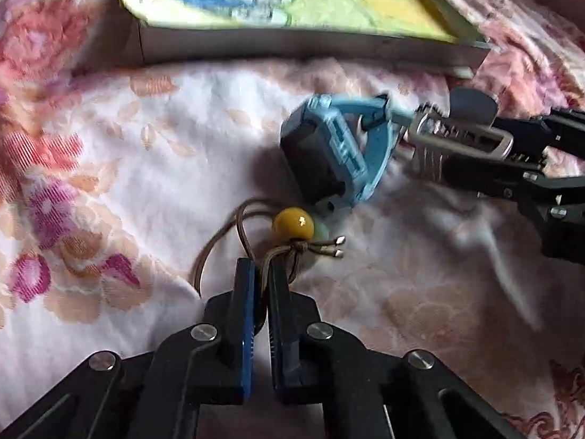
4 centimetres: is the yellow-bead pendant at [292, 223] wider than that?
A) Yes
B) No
B) No
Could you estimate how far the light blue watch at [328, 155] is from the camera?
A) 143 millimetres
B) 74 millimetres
A) 143 millimetres
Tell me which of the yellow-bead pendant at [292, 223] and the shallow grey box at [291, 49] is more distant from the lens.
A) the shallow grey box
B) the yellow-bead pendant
A) the shallow grey box
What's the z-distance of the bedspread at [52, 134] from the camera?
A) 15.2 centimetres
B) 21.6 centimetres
A) 15.2 centimetres
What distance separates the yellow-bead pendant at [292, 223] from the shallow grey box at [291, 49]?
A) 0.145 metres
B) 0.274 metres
A) 0.145 metres
